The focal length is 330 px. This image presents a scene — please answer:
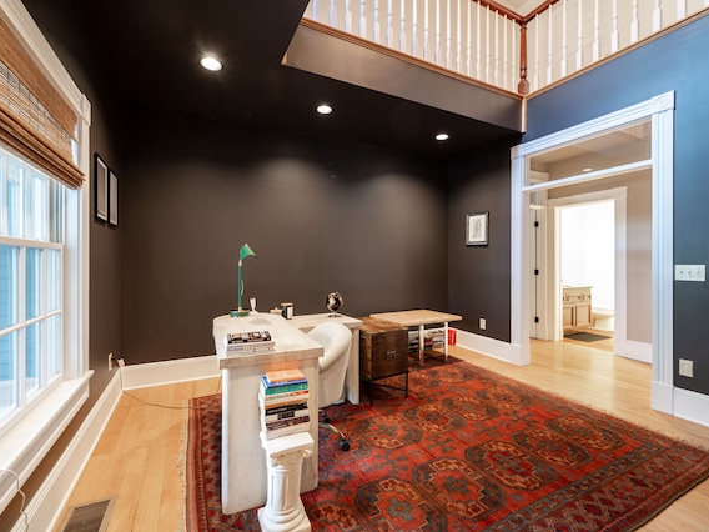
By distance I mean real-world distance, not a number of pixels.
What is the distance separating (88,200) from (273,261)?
1.76 metres

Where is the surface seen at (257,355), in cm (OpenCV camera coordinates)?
(-44, 40, 145)

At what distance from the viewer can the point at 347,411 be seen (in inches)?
99.0

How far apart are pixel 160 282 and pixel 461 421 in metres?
2.82

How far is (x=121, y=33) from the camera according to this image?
6.53ft

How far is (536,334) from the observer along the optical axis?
497 centimetres

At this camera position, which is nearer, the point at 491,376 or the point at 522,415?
the point at 522,415

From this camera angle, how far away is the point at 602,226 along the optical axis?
21.9 ft

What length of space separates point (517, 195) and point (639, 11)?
6.57 feet

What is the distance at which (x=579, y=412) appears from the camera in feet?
8.30

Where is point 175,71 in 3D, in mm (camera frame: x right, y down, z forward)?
(-1342, -1453, 2408)

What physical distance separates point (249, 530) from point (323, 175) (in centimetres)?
323

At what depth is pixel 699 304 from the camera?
2.43 m

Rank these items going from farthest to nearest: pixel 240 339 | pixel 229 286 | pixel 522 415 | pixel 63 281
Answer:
pixel 229 286 → pixel 522 415 → pixel 63 281 → pixel 240 339

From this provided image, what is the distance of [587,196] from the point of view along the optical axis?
14.8 feet

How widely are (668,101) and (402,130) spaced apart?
2.16m

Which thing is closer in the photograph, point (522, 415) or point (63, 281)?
point (63, 281)

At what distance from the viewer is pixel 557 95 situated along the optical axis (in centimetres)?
332

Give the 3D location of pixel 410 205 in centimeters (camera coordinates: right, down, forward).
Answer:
(74, -81, 437)

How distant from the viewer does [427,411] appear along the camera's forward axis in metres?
2.52

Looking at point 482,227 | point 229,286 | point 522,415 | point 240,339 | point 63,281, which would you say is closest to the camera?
point 240,339

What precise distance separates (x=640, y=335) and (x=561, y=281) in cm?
121

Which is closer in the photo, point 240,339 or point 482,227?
point 240,339
